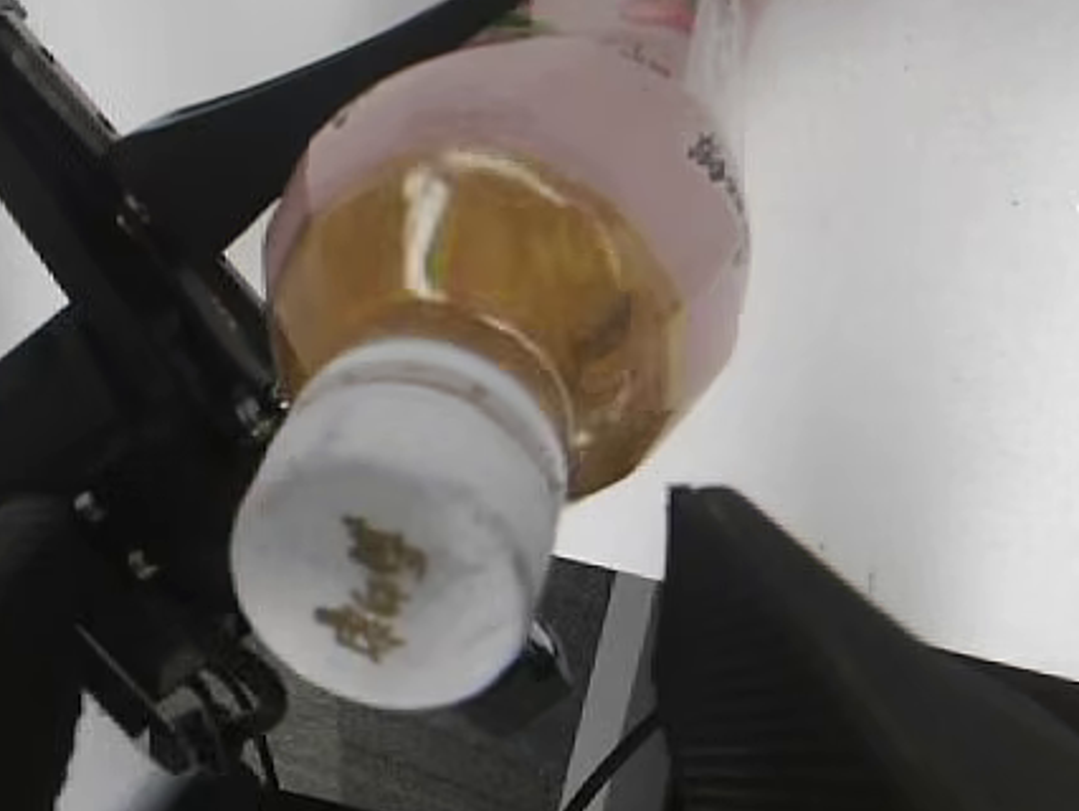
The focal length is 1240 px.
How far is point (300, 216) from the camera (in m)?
0.166
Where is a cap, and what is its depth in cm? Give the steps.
Pixel: (396, 523)
Edge pixels: (339, 692), (466, 353)
Apparent size = √((466 - 339)² + (692 - 353)²) = 362 px
Real size ≈ 3.7 cm
Depth = focal length × real size / apparent size = 1240 × 3.7 / 362 = 12.7 cm
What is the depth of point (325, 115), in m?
0.209
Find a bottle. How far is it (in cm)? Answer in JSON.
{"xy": [510, 236], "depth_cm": 14.7}
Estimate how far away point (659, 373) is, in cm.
15.2
